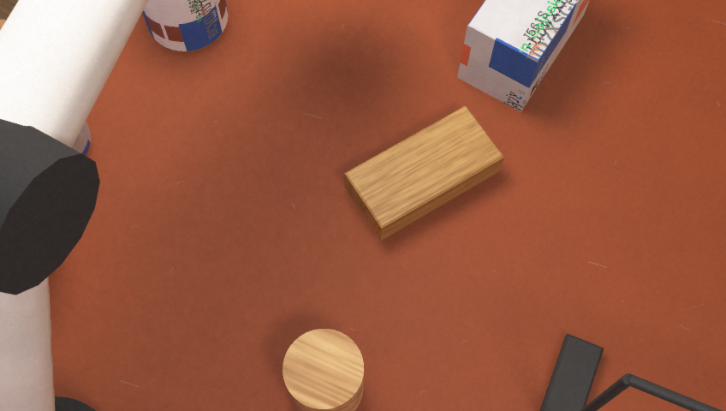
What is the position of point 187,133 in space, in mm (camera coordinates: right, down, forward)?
(-152, -63, 787)

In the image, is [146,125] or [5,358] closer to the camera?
[5,358]

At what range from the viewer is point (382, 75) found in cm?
81.0

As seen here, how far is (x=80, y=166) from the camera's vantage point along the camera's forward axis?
1.335ft

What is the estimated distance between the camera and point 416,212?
0.74 meters

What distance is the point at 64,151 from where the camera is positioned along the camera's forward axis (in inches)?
15.60

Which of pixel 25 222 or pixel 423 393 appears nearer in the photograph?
pixel 25 222

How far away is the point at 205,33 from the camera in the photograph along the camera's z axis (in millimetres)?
800

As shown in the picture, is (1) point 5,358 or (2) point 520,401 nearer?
(1) point 5,358

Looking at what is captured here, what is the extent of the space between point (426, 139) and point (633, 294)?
0.21 metres

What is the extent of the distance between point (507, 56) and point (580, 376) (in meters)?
0.26

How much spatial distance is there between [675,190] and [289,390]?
1.221 feet

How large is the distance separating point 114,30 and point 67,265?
0.34 meters

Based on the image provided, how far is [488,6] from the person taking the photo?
0.74m

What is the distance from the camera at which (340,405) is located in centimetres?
63.3

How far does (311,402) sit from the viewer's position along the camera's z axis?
24.94 inches

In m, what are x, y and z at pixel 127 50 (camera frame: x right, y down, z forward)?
(-0.213, -0.141, 0.819)
